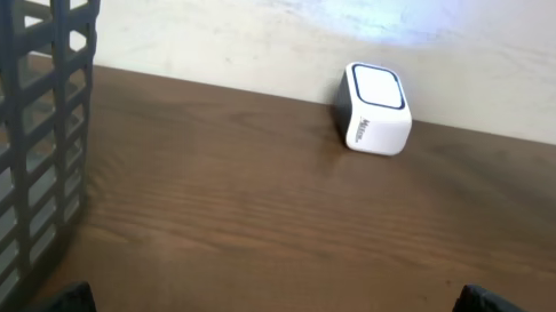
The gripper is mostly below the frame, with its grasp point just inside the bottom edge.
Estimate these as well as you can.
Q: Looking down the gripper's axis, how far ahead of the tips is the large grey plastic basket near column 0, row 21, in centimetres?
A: 7.0
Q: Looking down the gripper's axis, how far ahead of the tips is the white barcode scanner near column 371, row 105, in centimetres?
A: 41.3
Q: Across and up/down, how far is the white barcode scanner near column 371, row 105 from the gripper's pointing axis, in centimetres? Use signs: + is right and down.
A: [+12.9, +6.3]
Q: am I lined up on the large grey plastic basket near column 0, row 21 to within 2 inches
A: no
